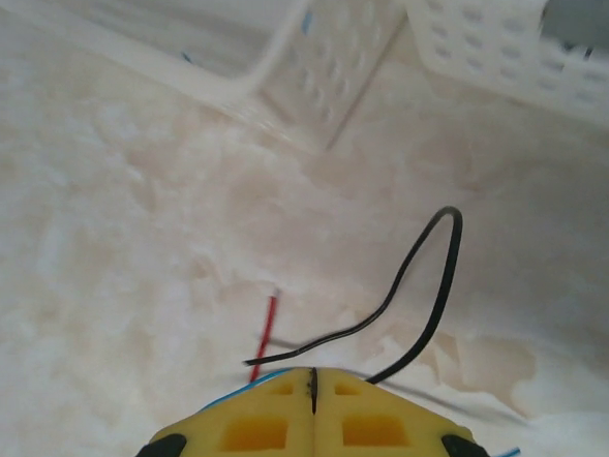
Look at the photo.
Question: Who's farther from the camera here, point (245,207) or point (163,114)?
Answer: Point (163,114)

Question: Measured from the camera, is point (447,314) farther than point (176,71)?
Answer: Yes

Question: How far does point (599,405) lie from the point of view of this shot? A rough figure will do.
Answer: 6 inches

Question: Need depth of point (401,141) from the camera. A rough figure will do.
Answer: 8 inches

